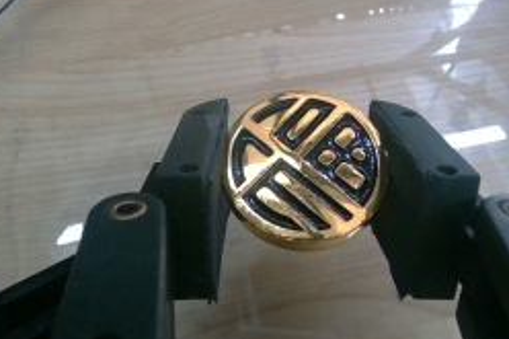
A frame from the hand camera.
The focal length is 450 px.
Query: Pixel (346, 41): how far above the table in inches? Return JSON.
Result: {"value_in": 0.0}
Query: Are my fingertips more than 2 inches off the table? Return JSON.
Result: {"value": false}
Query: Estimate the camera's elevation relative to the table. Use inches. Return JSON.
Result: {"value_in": 5.1}
